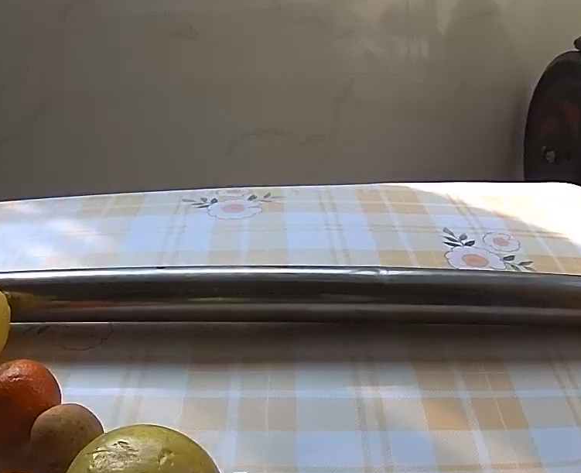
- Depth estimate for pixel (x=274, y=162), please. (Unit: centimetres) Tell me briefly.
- Close to 146 centimetres.
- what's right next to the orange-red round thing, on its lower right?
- a small brown round thing
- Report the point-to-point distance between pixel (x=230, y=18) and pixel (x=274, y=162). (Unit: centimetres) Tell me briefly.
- It's about 38 centimetres.
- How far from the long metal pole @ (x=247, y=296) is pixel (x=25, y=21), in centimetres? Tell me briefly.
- Close to 129 centimetres.
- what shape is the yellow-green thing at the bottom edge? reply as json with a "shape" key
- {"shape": "round"}
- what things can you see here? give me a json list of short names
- ["metal tube", "checked tablecloth", "yellow-green fruit", "orange-red round item", "brown round item", "yellow item", "dark object", "wall"]
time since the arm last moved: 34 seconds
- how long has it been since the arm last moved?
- it's been 34 seconds since the arm last moved.
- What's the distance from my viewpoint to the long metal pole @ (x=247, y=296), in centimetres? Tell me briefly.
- The depth is 28 centimetres.
